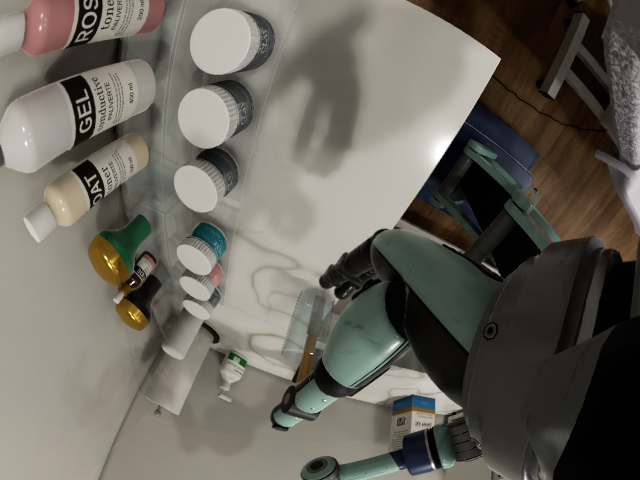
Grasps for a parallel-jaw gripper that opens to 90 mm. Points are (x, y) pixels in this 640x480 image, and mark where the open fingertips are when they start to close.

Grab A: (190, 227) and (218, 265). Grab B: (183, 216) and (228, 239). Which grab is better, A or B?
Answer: A

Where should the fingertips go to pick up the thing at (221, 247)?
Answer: [[182, 230], [223, 264]]

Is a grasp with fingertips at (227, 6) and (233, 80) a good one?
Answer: Yes

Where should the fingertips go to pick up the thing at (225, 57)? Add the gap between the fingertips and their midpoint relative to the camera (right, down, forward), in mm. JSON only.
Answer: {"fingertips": [[232, 5], [236, 79]], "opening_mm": 82, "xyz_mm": [-85, -196, 192]}

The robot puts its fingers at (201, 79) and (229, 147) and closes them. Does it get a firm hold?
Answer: Yes

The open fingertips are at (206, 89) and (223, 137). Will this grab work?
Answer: No

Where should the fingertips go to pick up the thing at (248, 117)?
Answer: [[204, 77], [231, 146]]

